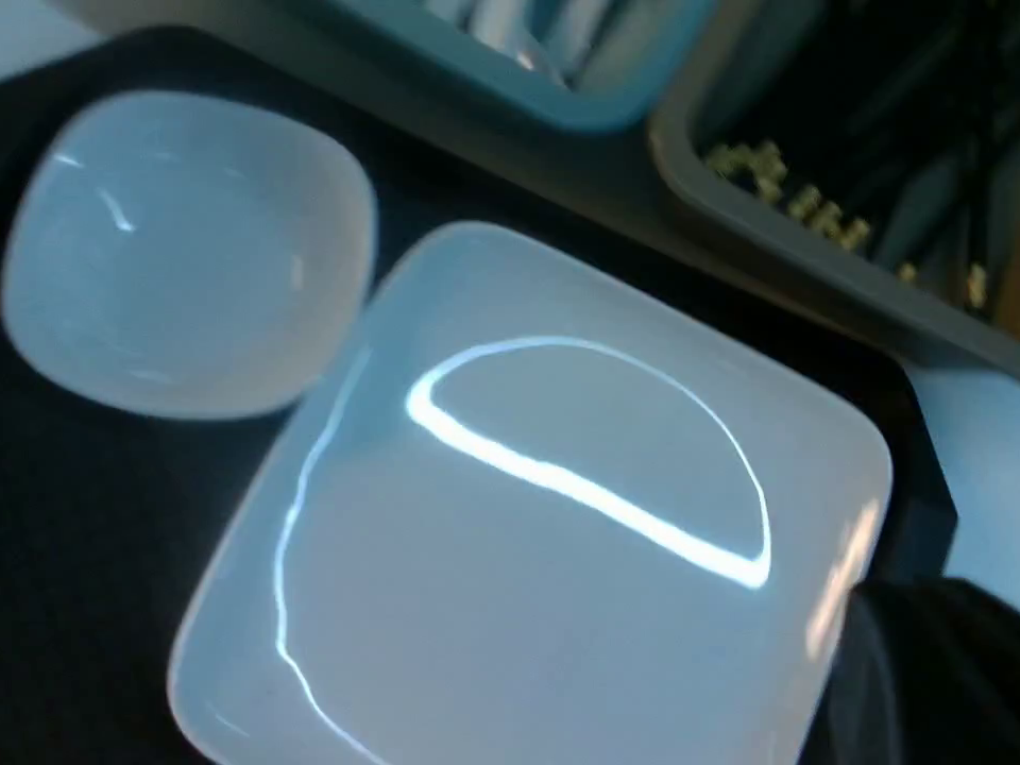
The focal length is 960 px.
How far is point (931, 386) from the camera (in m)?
0.448
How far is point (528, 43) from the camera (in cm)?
41.9
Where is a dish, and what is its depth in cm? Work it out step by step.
Position in the image: (177, 256)
Edges: (147, 415), (233, 101)
Apparent size = √((233 − 147)² + (415 − 101)²) = 326 px
Actual size ≈ 12.6 cm
Distance from the camera = focal length × actual size ÷ apparent size = 960 × 12.6 ÷ 326 = 37.1 cm
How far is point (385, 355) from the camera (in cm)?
39.1
